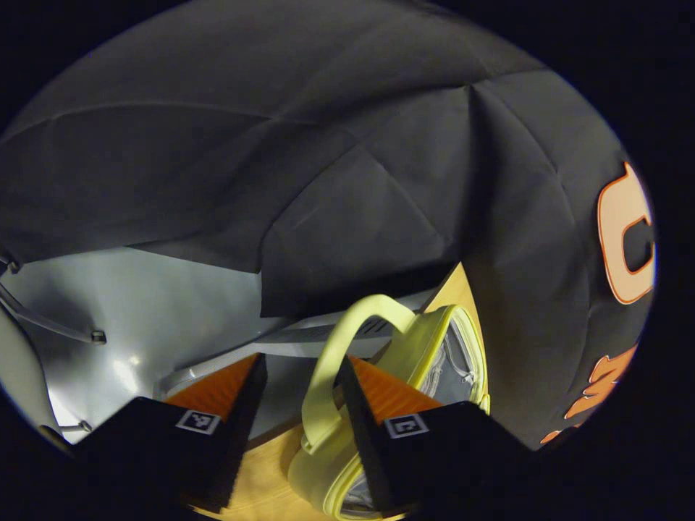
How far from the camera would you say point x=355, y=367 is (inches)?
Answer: approximately 5.0 in
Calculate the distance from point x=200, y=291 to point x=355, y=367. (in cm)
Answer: approximately 88.3 cm
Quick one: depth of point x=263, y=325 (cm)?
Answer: approximately 96.4 cm
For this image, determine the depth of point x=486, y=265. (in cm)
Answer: approximately 56.5 cm
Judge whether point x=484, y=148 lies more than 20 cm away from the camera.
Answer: yep
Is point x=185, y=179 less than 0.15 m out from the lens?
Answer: nope
